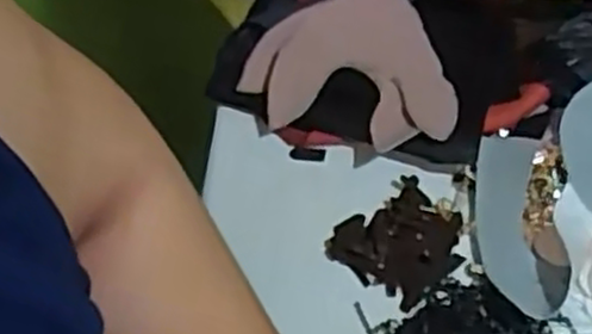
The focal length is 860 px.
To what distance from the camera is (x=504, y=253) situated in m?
0.71

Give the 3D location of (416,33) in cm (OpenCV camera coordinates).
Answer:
(11.5, -12.6, 80.9)

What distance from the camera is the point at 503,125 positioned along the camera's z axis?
2.514ft

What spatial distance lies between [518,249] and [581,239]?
56mm

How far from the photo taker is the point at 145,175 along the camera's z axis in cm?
45.9

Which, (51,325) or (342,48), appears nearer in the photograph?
(51,325)

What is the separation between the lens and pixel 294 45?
0.78 m

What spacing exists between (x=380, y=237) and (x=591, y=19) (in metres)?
0.28

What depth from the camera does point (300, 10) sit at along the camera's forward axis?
0.80m

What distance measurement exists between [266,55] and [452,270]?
251 millimetres

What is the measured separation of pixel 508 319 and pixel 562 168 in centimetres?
15.2

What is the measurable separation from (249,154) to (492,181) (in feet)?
0.71

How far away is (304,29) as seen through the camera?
0.78 meters

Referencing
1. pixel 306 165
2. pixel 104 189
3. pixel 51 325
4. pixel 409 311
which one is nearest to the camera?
pixel 51 325

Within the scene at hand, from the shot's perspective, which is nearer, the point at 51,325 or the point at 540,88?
the point at 51,325

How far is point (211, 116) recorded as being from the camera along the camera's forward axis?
2.586 feet

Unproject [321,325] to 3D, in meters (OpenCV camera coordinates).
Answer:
(0.021, 0.129, 0.706)

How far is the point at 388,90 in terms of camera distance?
0.78 meters

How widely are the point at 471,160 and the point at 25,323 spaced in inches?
20.13

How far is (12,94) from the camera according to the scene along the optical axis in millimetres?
379

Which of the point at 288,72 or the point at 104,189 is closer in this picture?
the point at 104,189

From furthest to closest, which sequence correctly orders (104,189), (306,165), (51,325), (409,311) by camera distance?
1. (306,165)
2. (409,311)
3. (104,189)
4. (51,325)

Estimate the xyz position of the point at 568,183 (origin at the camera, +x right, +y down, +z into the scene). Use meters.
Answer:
(0.235, 0.014, 0.733)
